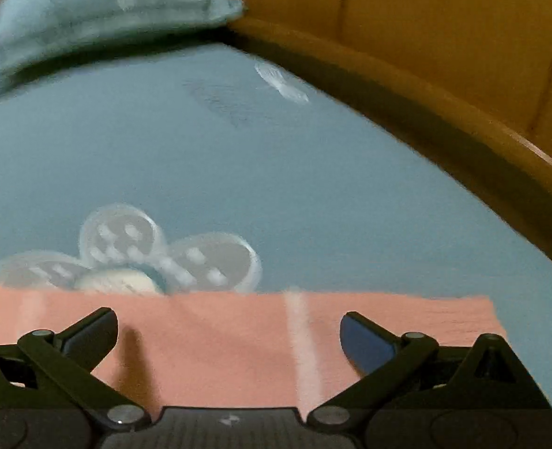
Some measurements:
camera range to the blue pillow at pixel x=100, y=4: 39.5 centimeters
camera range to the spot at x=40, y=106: 32.8 centimeters
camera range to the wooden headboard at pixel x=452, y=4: 25.7 centimeters
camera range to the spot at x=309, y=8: 39.9 centimeters
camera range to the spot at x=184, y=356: 13.4 centimeters
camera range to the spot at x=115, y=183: 23.6 centimeters
